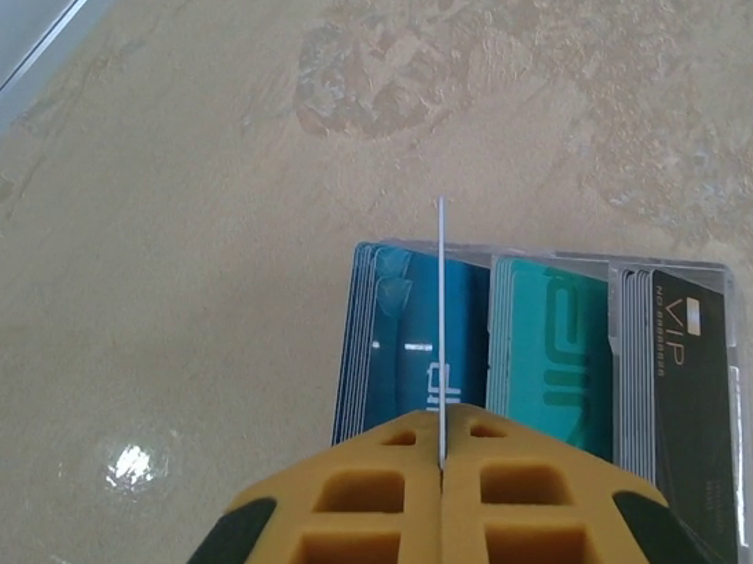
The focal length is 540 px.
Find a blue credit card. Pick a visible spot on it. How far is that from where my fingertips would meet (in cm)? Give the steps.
Where the fingertips would meet: at (439, 430), depth: about 9.4 cm
Blue credit card: at (390, 369), depth: about 14.0 cm
Ahead = object depth - fingertip depth = 14.0 - 9.4 = 4.6 cm
Right of the fingertips: about -1.2 cm
Down from the fingertips: about 0.1 cm
Distance = sqrt(ahead^2 + right^2 + down^2) = sqrt(4.6^2 + (-1.2)^2 + 0.1^2) = 4.8 cm
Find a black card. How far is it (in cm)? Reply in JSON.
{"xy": [693, 403], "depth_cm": 14.4}
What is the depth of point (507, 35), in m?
0.24
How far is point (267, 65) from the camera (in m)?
0.26
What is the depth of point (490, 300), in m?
0.15
